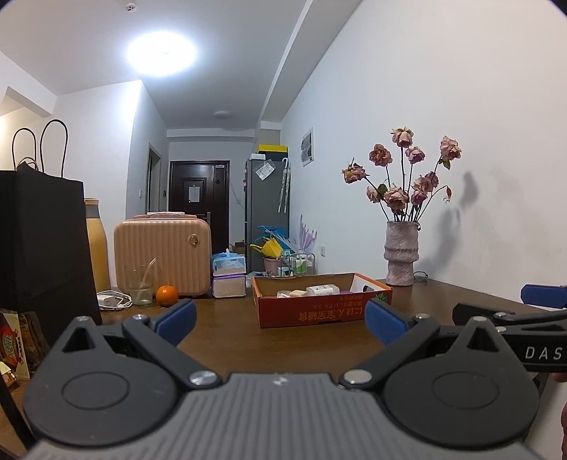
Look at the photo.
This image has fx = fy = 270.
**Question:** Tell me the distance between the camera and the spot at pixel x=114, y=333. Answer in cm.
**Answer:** 8.1 cm

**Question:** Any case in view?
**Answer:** Yes

